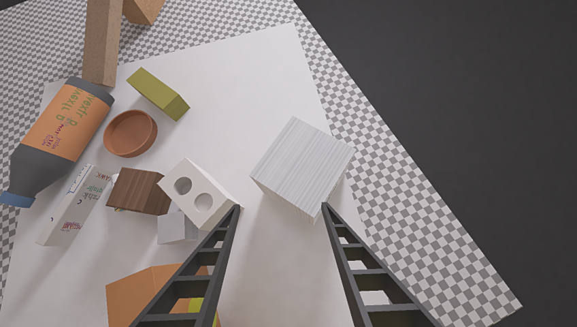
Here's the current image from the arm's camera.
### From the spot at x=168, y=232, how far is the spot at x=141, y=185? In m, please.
roughly 0.06 m

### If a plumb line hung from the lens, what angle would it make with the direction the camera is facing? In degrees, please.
roughly 21 degrees

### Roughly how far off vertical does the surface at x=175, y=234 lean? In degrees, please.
roughly 90 degrees

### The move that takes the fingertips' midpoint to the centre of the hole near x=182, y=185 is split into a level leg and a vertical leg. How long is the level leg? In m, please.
roughly 0.12 m

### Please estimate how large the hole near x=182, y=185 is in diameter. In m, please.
roughly 0.02 m

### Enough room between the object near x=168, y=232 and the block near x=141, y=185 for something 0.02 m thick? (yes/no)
no

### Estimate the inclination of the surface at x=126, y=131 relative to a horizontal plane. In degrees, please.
roughly 0 degrees

